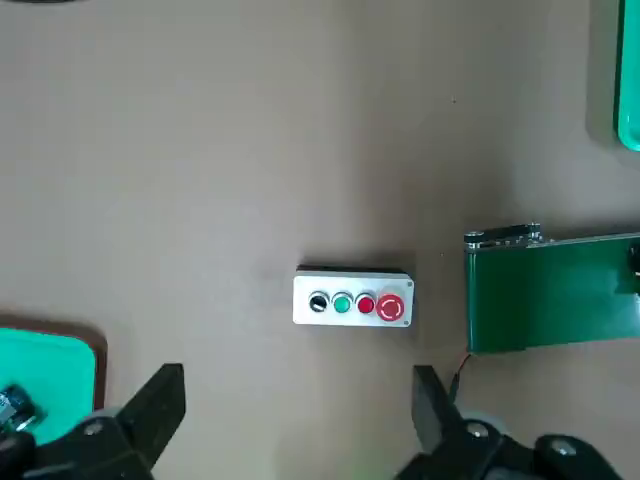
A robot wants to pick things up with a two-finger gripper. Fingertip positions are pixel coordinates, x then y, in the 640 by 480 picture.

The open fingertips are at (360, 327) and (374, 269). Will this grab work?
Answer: Yes

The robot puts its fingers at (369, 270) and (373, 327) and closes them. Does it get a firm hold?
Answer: Yes

